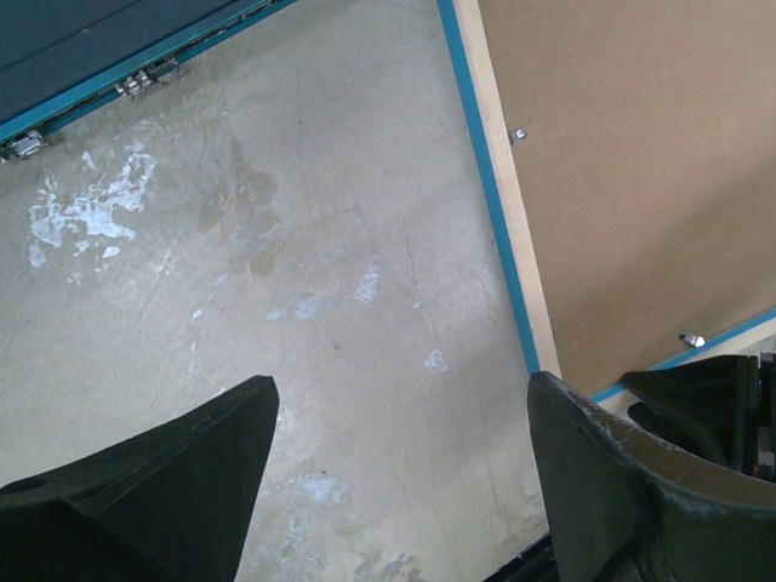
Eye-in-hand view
end effector to the brown board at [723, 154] axial - 25.0 centimetres
the brown board left/right from fingers - Right: 22.3 centimetres
